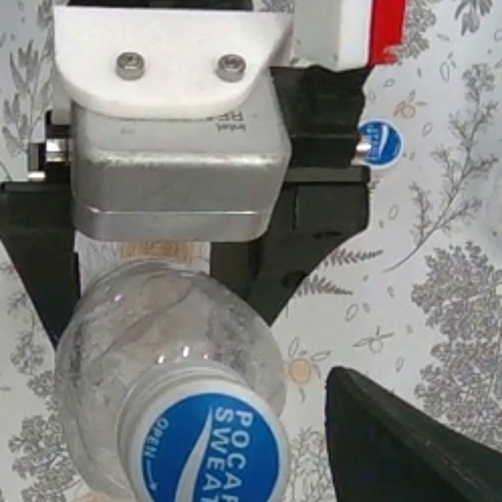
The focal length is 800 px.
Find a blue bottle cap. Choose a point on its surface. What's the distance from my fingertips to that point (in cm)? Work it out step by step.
Where the fingertips would meet: pixel (126, 389), depth ≈ 14.9 cm
Blue bottle cap: pixel (202, 440), depth ≈ 13.9 cm
Ahead = object depth - fingertip depth = 13.9 - 14.9 = -1.0 cm
Right of the fingertips ≈ 1.3 cm
Down from the fingertips ≈ 0.8 cm
Straight-line distance = √(ahead² + right² + down²) = √((-1.0)² + 1.3² + 0.8²) = 1.8 cm
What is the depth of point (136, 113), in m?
0.15
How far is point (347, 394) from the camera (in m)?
0.13
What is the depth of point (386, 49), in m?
0.15
